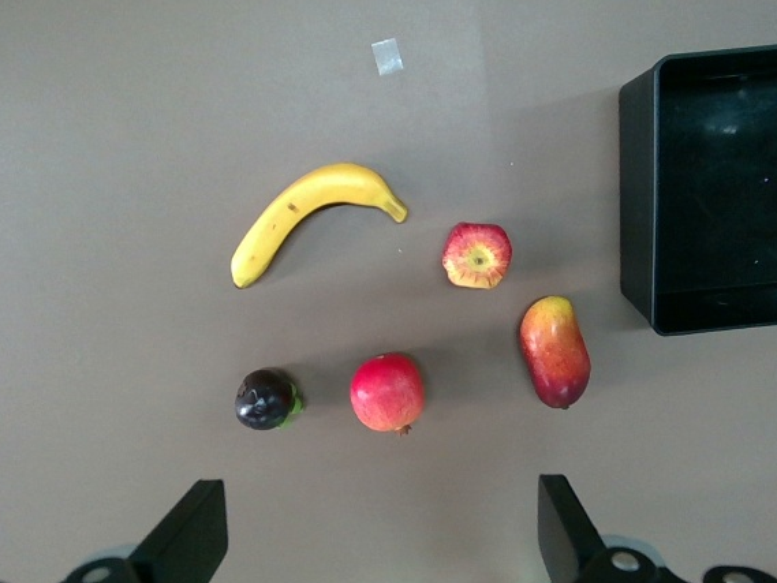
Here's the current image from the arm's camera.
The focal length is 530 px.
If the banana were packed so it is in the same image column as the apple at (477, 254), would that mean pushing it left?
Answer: no
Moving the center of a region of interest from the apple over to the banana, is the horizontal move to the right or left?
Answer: left
